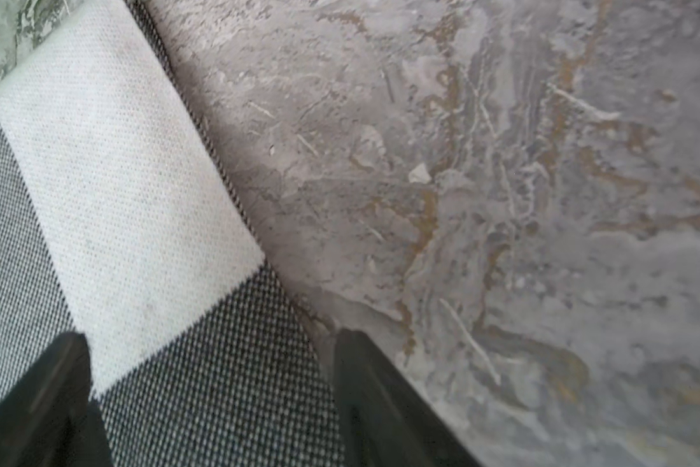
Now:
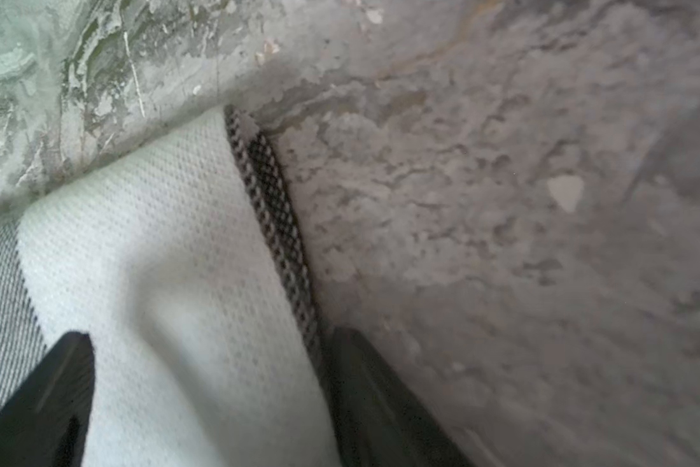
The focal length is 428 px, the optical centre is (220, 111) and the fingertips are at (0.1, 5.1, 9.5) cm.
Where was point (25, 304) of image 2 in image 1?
out of view
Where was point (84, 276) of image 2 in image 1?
[42, 98]
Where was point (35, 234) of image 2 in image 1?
[5, 87]
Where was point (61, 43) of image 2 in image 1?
[15, 3]
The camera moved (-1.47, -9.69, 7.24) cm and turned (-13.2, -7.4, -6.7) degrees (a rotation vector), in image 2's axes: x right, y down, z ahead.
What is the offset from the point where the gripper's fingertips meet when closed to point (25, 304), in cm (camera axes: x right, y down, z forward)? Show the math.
Same point in image 1: out of view, so can't triangulate
Estimated depth ≈ 12.8 cm
Right of the camera ≈ -5.8 cm
Down from the camera ≈ 5.4 cm
Offset = (right, down, depth) - fingertips = (-5.8, 5.4, 12.8) - (0.1, 5.1, 9.5) = (-5.9, 0.3, 3.3) cm
Is that point where the fingertips would close? no
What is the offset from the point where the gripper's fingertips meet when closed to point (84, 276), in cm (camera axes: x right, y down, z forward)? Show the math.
Same point in image 1: (42, 98)
Lens distortion: small
With the camera's turn undone = (42, 98) rotated by (13.2, 7.4, 6.7) degrees = (107, -18)
Shift in y = -18 - 276 = -294 px
Pixels from centre = -18 - 111 = -129 px
Depth = (focal length · move down - pixels from centre · move ahead) / shift = (428 · (-9.69) - (-129) · 7.24) / (-294) = (-4147.32 - (-933.96)) / (-294) = -3213.36 / (-294) = 10.9 cm
Right of the camera ≈ -3.5 cm
Down from the camera ≈ 3.9 cm
Offset = (right, down, depth) - fingertips = (-3.5, 3.9, 10.9) - (0.1, 5.1, 9.5) = (-3.6, -1.2, 1.4) cm
Is that point where the fingertips would close? no
